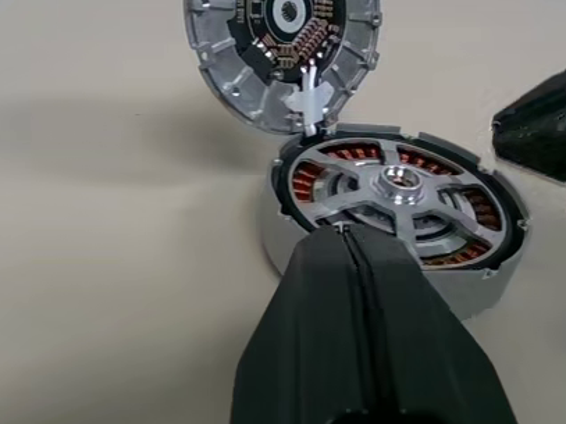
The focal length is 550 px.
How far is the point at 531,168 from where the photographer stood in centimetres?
12.5

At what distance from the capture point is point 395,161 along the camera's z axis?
20.2 centimetres

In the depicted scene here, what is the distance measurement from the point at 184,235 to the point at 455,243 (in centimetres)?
9.3

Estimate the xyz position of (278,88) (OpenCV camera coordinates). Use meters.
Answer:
(-0.001, -0.046, 0.201)

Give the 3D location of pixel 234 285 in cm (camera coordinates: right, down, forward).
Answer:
(-1.6, 2.4, 18.0)

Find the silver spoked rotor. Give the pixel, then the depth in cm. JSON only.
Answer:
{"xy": [394, 188], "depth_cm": 18.1}

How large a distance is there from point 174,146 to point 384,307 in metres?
0.18

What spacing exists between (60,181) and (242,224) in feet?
0.24

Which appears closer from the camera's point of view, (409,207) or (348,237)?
(348,237)

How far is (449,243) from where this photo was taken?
174mm

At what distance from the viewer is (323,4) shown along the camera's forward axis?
207 mm

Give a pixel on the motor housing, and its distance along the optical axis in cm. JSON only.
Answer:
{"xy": [472, 278], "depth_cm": 16.2}

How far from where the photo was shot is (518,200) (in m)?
0.19

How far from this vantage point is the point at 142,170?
0.23 m

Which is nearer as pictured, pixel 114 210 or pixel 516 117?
pixel 516 117

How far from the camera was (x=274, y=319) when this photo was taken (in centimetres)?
7.4

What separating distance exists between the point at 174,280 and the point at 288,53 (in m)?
0.09

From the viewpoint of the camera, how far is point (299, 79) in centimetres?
20.7

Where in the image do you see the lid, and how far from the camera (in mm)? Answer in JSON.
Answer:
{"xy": [281, 3], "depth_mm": 196}

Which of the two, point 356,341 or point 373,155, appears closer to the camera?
point 356,341
